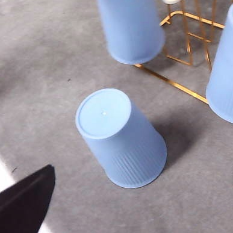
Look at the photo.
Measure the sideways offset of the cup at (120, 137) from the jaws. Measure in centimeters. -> left by 2 cm
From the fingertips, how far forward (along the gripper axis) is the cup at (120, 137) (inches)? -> roughly 5 in
